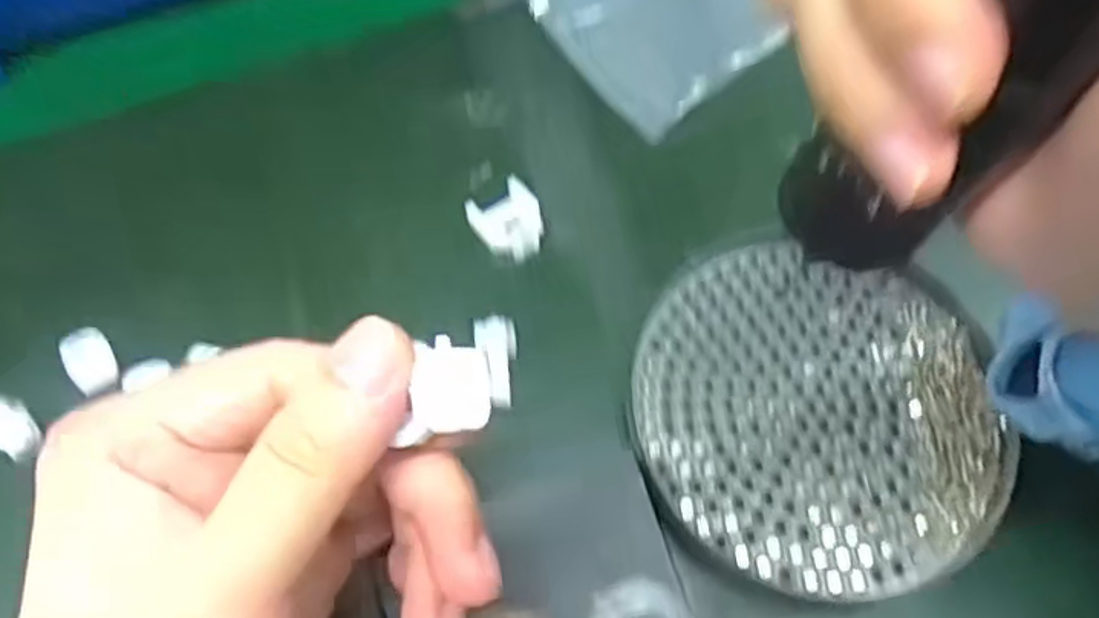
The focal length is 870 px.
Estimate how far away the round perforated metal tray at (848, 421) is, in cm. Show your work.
Opposite edges: (633, 433), (1018, 435)
Real size ≈ 12.1 cm
Size in the image = √((1018 − 633)² + (435 − 433)²) = 385 px
Depth = focal length × real size ÷ size in the image = 870 × 12.1 ÷ 385 = 27.3 cm
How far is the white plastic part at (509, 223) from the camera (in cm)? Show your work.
Opposite edges: (465, 202), (538, 252)
Real size ≈ 3.1 cm
Size in the image = √((538 − 465)² + (252 − 202)²) = 88 px
Depth = focal length × real size ÷ size in the image = 870 × 3.1 ÷ 88 = 30.6 cm
